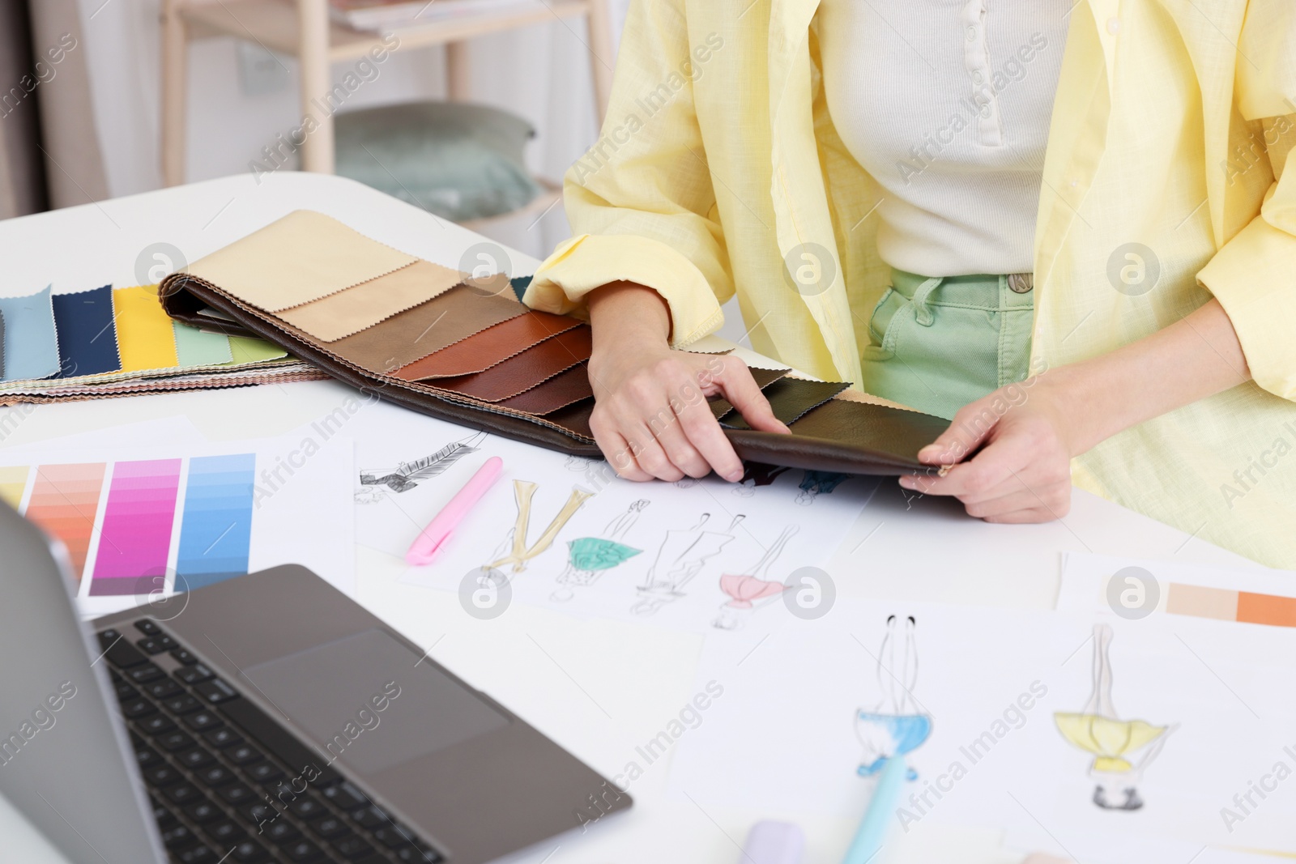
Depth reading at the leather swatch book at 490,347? 4.1 feet.
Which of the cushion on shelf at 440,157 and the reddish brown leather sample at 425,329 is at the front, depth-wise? The reddish brown leather sample.
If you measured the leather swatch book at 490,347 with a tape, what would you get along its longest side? 1.7 feet.
